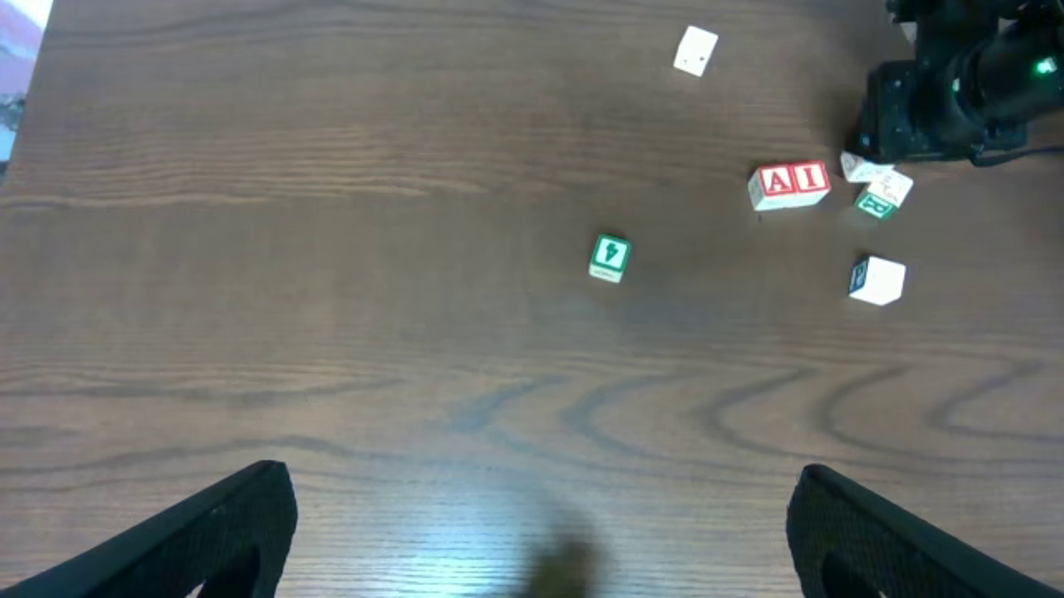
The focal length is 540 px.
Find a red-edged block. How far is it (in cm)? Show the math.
Pixel: (788, 185)
Edges: (787, 165), (791, 206)
Size in the image = √((791 - 787)² + (206 - 165)²) = 41 px
Physical size ≈ 3.7 cm
Depth = focal length · physical size / size in the image = 540 · 3.7 / 41 = 48.7 cm
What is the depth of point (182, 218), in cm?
53.8
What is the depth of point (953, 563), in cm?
6.1
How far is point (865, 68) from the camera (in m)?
0.542
